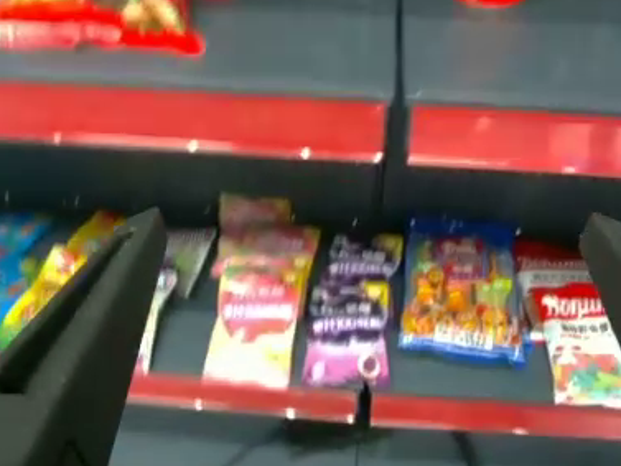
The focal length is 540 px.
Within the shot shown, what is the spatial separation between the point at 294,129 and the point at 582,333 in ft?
1.551

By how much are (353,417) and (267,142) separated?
39.7 centimetres

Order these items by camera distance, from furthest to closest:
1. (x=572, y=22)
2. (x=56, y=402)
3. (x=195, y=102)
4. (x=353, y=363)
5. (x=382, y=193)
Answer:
1. (x=382, y=193)
2. (x=353, y=363)
3. (x=572, y=22)
4. (x=195, y=102)
5. (x=56, y=402)

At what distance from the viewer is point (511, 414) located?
0.618 meters

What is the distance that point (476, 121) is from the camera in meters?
0.357

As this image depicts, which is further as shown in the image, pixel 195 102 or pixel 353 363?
pixel 353 363

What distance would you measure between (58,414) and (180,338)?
24.97 inches

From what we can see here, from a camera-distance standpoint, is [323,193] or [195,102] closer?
[195,102]

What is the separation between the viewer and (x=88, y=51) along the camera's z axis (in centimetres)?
42.6

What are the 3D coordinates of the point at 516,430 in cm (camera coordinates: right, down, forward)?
(24.7, 23.8, 62.7)

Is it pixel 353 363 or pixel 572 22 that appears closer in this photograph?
pixel 572 22

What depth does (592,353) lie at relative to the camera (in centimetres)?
62.9

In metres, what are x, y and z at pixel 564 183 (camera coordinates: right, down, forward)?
(0.348, -0.067, 0.727)

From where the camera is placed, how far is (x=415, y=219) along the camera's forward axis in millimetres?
773

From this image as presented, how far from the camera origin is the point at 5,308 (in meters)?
0.737

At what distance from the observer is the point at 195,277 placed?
74.9 cm

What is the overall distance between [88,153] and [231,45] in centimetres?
47.0

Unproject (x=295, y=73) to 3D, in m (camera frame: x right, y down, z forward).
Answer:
(-0.010, -0.113, 0.390)

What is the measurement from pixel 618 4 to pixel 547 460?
75.9cm

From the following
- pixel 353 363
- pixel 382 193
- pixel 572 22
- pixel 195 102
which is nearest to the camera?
pixel 195 102

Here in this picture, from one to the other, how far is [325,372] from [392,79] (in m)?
0.375

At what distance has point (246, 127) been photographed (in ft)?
1.252

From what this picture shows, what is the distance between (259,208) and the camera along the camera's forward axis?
0.790 m
